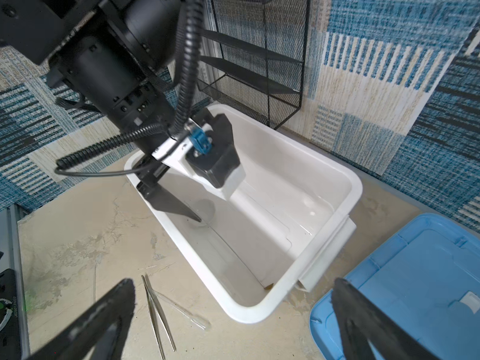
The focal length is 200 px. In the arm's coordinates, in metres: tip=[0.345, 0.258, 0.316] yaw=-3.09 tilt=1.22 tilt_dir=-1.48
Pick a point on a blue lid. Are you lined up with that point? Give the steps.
Blue lid: at (433, 275)
Where the gripper would land if it went straight down: (254, 352)
Gap right in the picture ≈ 0.307 m
Gap up in the picture ≈ 0.087 m
Picture right, in the arm's axes = (cos(yaw), sin(yaw)) = (cos(-3.09), sin(-3.09)) = (-0.999, -0.052)
Picture up, in the arm's axes = (-sin(yaw), cos(yaw)) = (0.052, -0.999)
Move = gap right × picture right + gap up × picture up = 0.307 × (-0.999, -0.052) + 0.087 × (0.052, -0.999) = (-0.302, -0.103) m
Goal = tip + move = (0.345, 0.258) + (-0.302, -0.103) = (0.043, 0.155) m
Distance to move = √((-0.302)² + (-0.103)²) = 0.319 m
Lined up (within 0.02 m)? 0.319 ≥ 0.02, so no
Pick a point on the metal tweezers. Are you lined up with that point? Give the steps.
Metal tweezers: at (153, 304)
Where the gripper would land if it went straight down: (254, 352)
Gap right in the picture ≈ -0.180 m
Gap up in the picture ≈ 0.067 m
Picture right, in the arm's axes = (cos(yaw), sin(yaw)) = (cos(-3.09), sin(-3.09)) = (-0.999, -0.052)
Picture up, in the arm's axes = (-sin(yaw), cos(yaw)) = (0.052, -0.999)
Move = gap right × picture right + gap up × picture up = -0.180 × (-0.999, -0.052) + 0.067 × (0.052, -0.999) = (0.183, -0.058) m
Goal = tip + move = (0.345, 0.258) + (0.183, -0.058) = (0.528, 0.200) m
Distance to move = √(0.183² + (-0.058)²) = 0.192 m
Lined up (within 0.02 m)? 0.192 ≥ 0.02, so no
